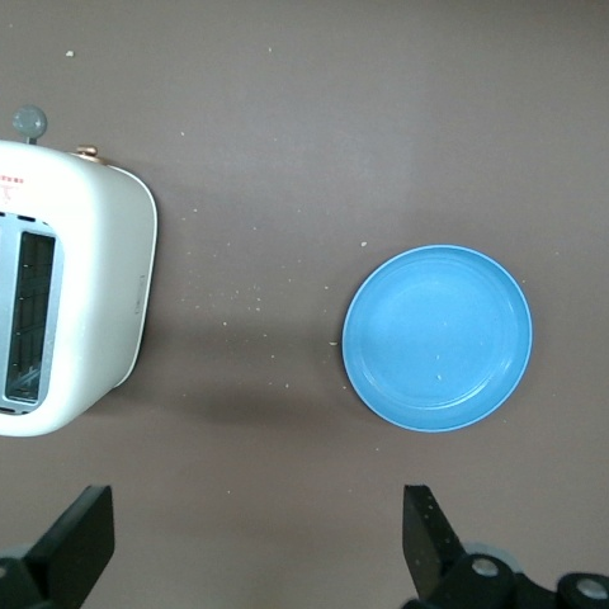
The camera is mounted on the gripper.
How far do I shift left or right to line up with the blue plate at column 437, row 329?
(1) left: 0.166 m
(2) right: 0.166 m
(2) right: 0.166 m
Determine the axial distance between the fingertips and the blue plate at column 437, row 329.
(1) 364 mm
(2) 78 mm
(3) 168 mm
(1) 364 mm
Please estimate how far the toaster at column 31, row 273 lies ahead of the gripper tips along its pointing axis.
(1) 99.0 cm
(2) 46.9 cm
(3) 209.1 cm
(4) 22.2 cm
(4) 22.2 cm
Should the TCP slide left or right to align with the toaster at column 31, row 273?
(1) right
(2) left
(2) left
